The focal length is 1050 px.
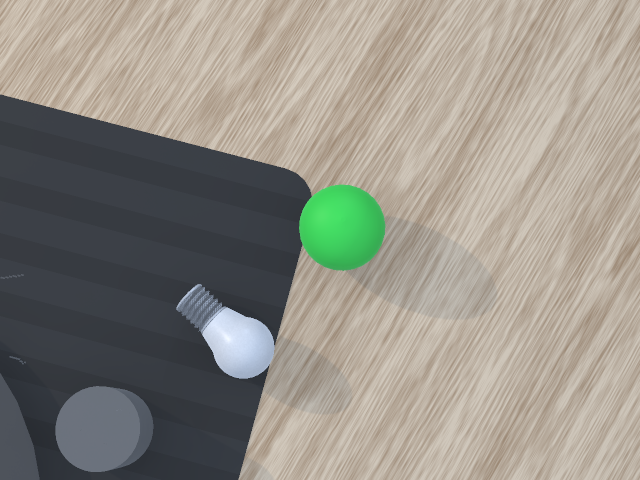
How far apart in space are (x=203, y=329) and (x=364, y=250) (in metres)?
0.082

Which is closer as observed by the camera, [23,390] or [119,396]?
[119,396]

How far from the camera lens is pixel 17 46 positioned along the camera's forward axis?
0.523 m

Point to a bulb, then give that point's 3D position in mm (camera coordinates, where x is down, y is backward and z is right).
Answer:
(229, 334), at (42, -473, -41)

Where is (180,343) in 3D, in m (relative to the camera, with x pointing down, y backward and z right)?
(0.049, -0.498, -0.066)

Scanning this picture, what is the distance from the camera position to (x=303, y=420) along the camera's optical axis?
0.492 metres

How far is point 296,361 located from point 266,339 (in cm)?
2.8

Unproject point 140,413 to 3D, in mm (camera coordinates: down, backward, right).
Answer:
(76, -463, -79)

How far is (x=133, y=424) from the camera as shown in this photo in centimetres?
45.5

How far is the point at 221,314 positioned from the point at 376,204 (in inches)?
3.40

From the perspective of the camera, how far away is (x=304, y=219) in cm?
47.8

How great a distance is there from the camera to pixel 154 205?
0.509m

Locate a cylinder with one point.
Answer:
(103, 428)

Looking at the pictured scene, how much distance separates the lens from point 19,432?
0.475m

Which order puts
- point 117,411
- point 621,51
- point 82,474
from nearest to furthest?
point 117,411 < point 82,474 < point 621,51

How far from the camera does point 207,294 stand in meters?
0.486

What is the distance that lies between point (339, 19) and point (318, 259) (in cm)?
12.8

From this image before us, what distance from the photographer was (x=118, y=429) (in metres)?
0.455

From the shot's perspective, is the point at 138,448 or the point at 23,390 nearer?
the point at 138,448
